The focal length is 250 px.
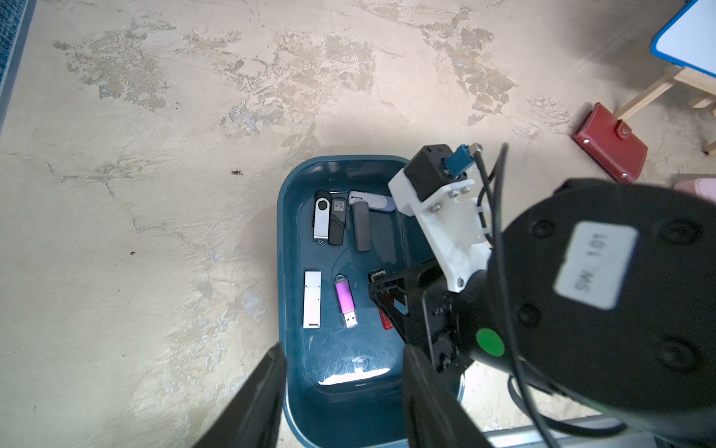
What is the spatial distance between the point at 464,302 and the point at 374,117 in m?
0.256

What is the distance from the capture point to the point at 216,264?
0.895ft

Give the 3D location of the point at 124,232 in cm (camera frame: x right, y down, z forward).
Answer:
(-23.7, 1.4, 26.6)

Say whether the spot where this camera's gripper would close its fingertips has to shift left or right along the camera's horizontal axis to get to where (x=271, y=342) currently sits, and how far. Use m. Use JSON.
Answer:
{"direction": "left", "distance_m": 0.081}

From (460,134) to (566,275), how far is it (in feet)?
1.044

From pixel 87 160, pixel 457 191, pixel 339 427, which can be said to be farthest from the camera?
pixel 87 160

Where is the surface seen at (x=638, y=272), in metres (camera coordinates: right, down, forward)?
(0.076, 0.013, 0.065)

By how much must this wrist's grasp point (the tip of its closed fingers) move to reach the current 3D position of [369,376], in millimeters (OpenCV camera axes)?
(23, 110, 176)

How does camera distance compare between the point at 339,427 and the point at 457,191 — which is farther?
the point at 339,427

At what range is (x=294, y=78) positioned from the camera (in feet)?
1.093

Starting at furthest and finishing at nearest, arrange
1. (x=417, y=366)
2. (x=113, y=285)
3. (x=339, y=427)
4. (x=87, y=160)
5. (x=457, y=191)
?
(x=87, y=160) → (x=113, y=285) → (x=339, y=427) → (x=457, y=191) → (x=417, y=366)

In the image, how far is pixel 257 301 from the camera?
271 mm

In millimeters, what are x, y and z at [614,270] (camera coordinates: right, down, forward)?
(74, 14, 69)

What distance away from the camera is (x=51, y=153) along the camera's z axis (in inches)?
10.65

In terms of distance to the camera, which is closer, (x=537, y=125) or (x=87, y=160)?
(x=87, y=160)

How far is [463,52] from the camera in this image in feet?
1.267

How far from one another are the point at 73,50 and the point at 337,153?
0.333 meters

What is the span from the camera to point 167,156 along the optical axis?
0.288 metres

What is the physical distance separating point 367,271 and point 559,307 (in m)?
0.223

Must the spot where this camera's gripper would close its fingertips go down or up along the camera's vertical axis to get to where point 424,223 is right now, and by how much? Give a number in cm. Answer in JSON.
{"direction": "up", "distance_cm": 4.7}

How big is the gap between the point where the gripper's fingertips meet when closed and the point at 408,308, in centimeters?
8.5

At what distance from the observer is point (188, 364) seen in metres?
0.250

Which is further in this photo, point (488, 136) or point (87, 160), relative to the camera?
point (488, 136)

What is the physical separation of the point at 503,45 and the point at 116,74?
1.794 ft

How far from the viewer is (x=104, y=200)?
269mm

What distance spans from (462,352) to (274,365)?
13.4 centimetres

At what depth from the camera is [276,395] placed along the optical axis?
7.4cm
